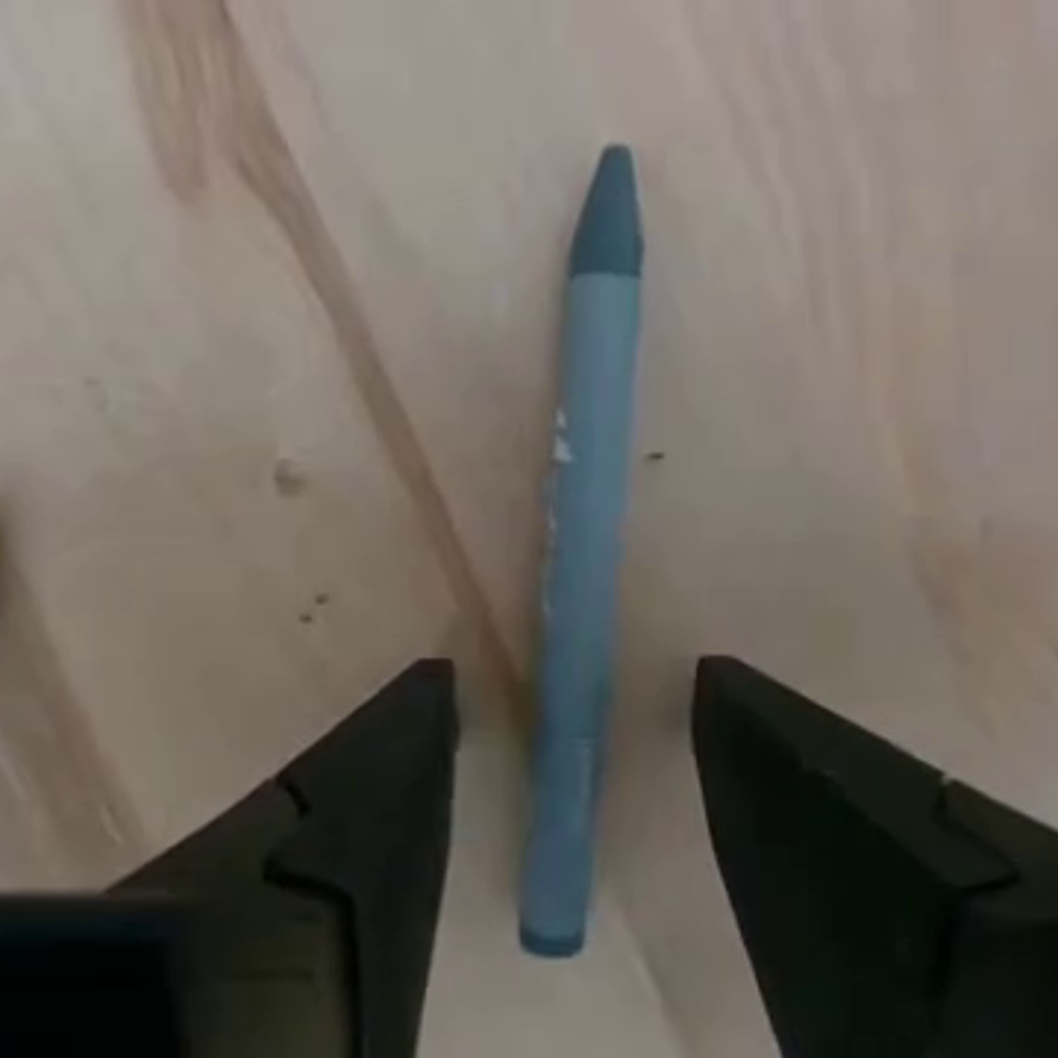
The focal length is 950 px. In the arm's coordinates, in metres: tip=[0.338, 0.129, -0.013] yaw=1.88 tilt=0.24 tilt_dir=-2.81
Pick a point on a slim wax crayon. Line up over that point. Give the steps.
Slim wax crayon: pixel (580, 559)
Where the gripper would land: (569, 695)
Error right in the image ≈ 0.001 m
Error up in the image ≈ 0.016 m
Image right, in the arm's axes = (cos(yaw), sin(yaw)) = (cos(1.88), sin(1.88)) = (-0.304, 0.953)
Image up, in the arm's axes = (-sin(yaw), cos(yaw)) = (-0.953, -0.304)
Move = error right × image right + error up × image up = 0.001 × (-0.304, 0.953) + 0.016 × (-0.953, -0.304) = (-0.016, -0.004) m
Goal = tip + move = (0.338, 0.129) + (-0.016, -0.004) = (0.322, 0.125) m
Distance to move = √((-0.016)² + (-0.004)²) = 0.016 m
Lined up already (within 0.02 m)? 0.016 < 0.02, so yes
